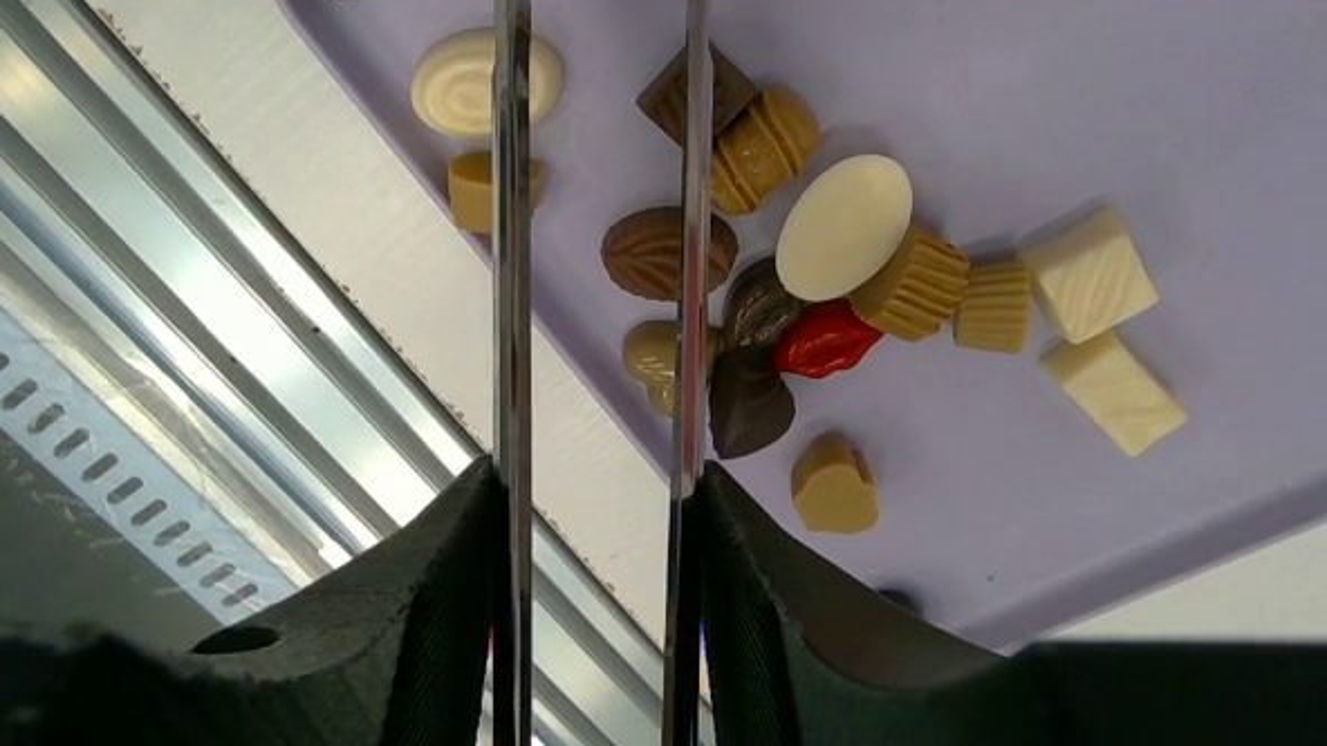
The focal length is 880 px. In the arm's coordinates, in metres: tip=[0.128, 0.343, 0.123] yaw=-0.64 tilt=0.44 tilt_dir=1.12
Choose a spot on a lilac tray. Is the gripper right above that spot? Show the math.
Lilac tray: pixel (1065, 21)
Spot straight below the gripper: (634, 288)
Offset right in the image ≈ 0.101 m
Offset up in the image ≈ 0.067 m
Image right, in the arm's axes = (cos(yaw), sin(yaw)) = (cos(-0.64), sin(-0.64)) = (0.802, -0.597)
Image up, in the arm's axes = (-sin(yaw), cos(yaw)) = (0.597, 0.802)
Move = offset right × image right + offset up × image up = 0.101 × (0.802, -0.597) + 0.067 × (0.597, 0.802) = (0.121, -0.007) m
New position = tip + move = (0.128, 0.343) + (0.121, -0.007) = (0.249, 0.336) m
Length of the move = √(0.121² + (-0.007)²) = 0.121 m
Lined up (within 0.02 m)? 0.121 ≥ 0.02, so no
